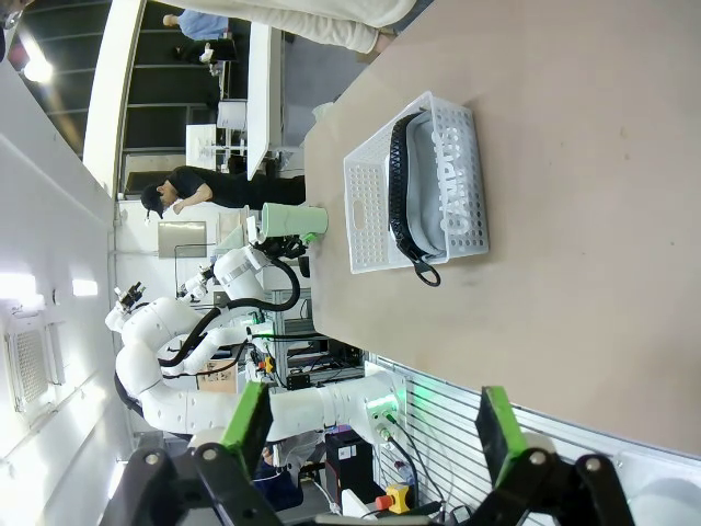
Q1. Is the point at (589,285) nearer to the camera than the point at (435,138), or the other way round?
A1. the point at (589,285)

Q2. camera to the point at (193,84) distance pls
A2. 159.0 inches

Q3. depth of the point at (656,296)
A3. 11.3 inches

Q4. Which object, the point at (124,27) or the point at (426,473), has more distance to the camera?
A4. the point at (124,27)

